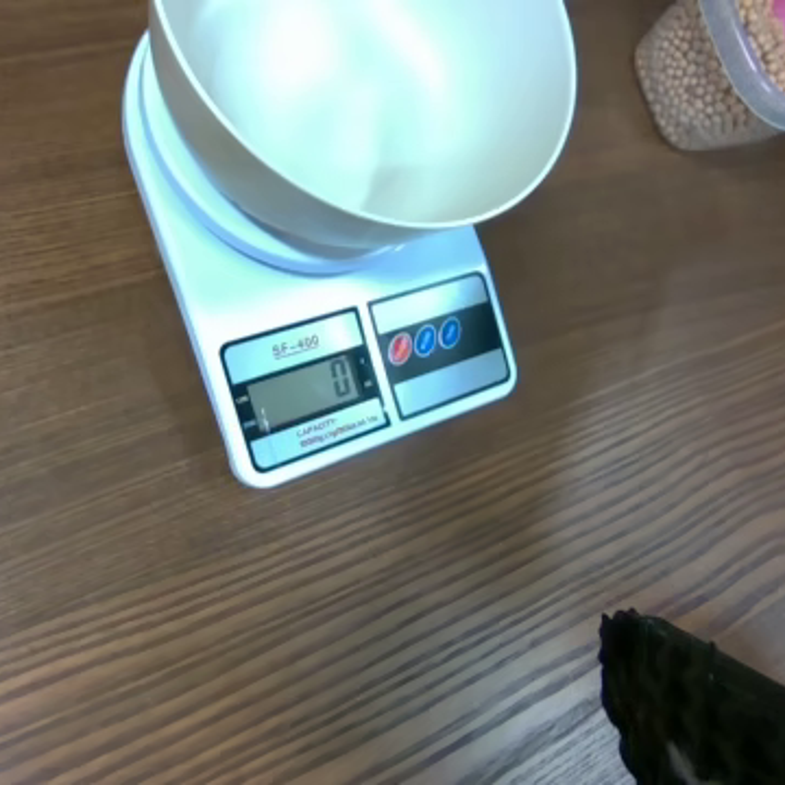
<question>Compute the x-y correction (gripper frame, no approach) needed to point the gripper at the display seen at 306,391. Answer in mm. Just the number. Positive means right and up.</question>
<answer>6, -59</answer>
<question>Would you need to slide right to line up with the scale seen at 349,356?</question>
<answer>yep</answer>
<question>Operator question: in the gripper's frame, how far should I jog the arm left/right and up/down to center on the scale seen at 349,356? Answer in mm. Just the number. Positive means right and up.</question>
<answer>26, -49</answer>
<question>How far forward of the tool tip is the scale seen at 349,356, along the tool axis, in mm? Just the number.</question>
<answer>215</answer>
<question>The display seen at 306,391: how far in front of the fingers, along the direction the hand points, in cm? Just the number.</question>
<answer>20.0</answer>
